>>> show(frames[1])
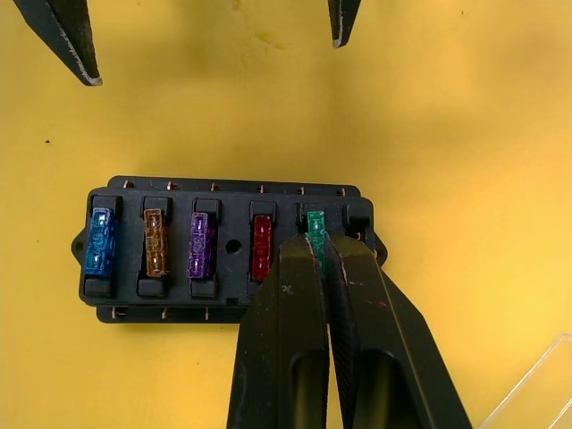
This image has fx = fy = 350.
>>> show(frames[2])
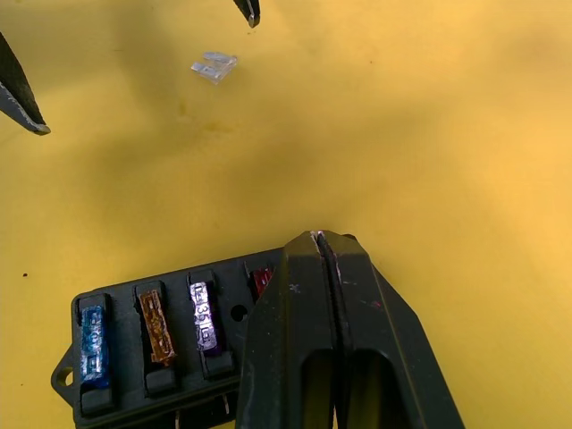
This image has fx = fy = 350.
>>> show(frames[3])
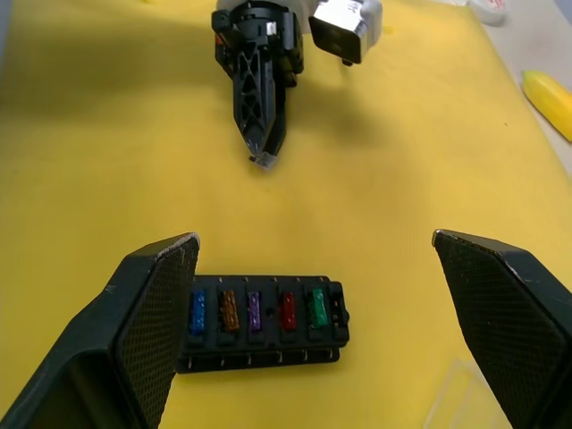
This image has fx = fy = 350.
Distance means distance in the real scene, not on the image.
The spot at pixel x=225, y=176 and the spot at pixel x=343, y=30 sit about 13.1 centimeters from each other.
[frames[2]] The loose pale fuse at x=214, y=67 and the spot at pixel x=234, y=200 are 7.4 centimeters apart.
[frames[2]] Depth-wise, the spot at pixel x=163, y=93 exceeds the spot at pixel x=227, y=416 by 7.3 centimeters.
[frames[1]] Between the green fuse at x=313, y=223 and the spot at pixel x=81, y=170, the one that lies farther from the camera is the spot at pixel x=81, y=170.
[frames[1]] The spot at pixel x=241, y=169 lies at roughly 14.2 centimeters from the camera.
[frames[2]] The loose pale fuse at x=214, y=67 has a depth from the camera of 17.2 centimeters.
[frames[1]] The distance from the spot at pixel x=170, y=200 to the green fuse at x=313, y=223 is 4.6 centimeters.
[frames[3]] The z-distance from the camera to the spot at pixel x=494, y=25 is 49.0 centimeters.
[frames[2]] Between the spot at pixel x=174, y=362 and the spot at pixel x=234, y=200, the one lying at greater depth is the spot at pixel x=234, y=200.
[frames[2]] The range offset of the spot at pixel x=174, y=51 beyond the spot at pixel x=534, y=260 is 5.0 centimeters.
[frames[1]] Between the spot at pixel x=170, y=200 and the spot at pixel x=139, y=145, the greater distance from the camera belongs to the spot at pixel x=139, y=145.
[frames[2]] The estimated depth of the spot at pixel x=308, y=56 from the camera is 17.5 centimeters.
